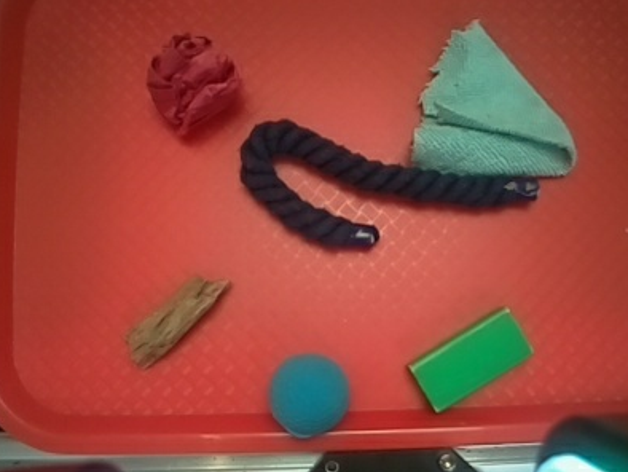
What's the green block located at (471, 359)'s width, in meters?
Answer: 0.031 meters.
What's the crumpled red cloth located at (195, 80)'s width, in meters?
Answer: 0.040 meters.
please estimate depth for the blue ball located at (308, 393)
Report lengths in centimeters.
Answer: 25.9 centimeters.
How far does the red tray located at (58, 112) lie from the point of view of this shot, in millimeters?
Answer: 294 millimeters.
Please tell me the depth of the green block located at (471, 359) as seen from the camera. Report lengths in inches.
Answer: 11.0 inches.
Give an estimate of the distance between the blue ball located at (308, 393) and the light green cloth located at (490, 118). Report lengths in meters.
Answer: 0.173 meters.
